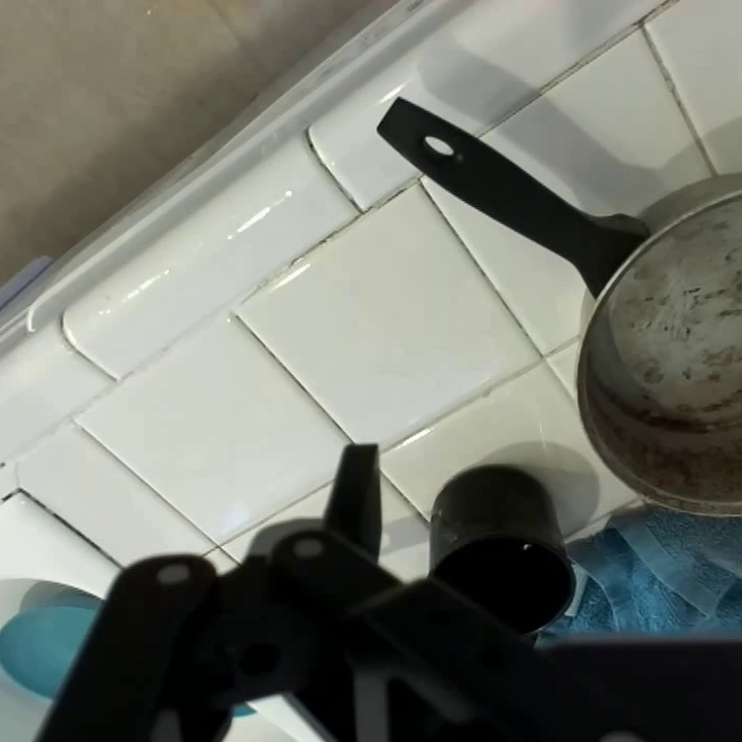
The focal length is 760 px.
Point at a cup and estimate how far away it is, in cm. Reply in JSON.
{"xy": [496, 504], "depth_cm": 38.4}
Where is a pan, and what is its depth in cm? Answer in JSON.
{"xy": [741, 310], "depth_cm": 36.6}
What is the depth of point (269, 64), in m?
1.18
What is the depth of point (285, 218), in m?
0.34
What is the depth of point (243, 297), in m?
0.36
